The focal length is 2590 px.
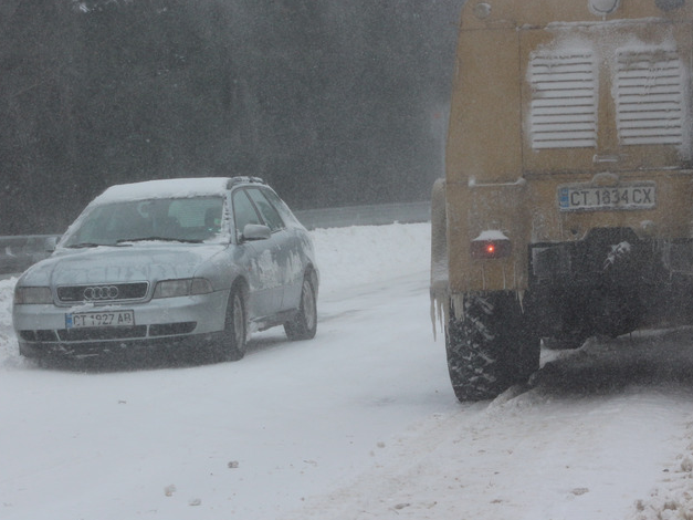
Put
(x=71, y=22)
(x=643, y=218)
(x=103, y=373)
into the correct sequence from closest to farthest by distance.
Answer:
1. (x=643, y=218)
2. (x=103, y=373)
3. (x=71, y=22)

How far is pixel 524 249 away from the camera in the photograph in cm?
1469

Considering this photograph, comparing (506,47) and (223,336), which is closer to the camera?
(506,47)

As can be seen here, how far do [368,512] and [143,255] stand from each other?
10983 millimetres

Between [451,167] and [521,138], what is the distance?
1.41 feet

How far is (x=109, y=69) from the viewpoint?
70.2 meters

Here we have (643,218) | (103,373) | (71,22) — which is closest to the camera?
(643,218)

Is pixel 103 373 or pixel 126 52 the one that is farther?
pixel 126 52

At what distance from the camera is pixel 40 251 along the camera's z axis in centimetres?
3438

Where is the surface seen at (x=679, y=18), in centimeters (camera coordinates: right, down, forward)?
(188, -136, 1461)

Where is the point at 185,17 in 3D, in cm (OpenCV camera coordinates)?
(-462, -694, 7409)

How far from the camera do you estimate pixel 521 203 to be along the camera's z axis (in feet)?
48.4

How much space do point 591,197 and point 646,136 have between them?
1.52 feet

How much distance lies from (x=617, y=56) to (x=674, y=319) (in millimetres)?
1638

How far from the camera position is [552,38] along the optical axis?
49.0ft

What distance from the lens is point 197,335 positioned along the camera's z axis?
20134 millimetres

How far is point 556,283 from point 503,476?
3.82 m

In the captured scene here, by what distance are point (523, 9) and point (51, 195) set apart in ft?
169

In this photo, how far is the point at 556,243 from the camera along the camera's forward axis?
14726mm

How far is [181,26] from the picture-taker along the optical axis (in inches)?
2907

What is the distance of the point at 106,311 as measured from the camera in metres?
19.9

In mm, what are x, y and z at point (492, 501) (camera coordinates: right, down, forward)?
(569, 942, 10106)

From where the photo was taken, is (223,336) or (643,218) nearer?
(643,218)
